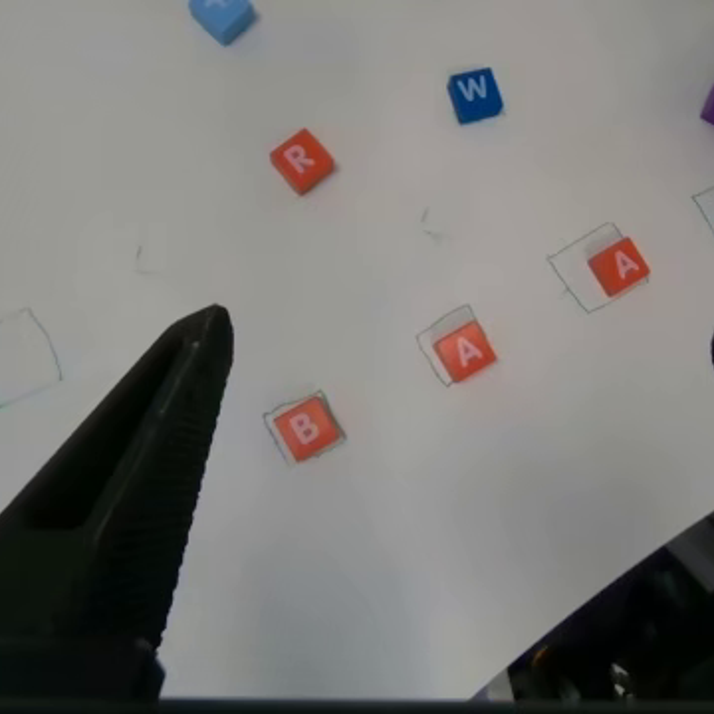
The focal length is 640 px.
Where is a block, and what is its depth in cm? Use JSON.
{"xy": [300, 157], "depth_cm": 41.0}
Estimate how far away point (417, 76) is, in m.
0.446
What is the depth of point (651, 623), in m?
0.472
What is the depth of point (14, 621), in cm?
6.5
